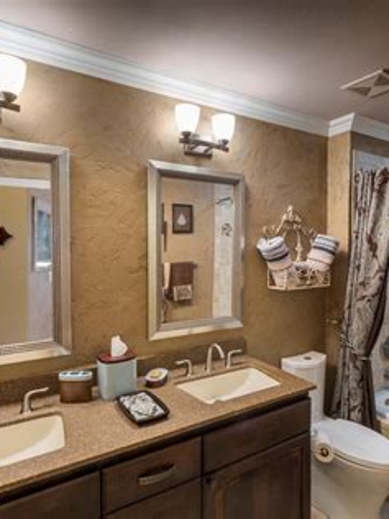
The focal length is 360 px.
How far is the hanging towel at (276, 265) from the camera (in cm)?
206.4
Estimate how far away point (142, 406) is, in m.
1.334
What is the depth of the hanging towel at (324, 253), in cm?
220.7
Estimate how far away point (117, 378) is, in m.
1.470
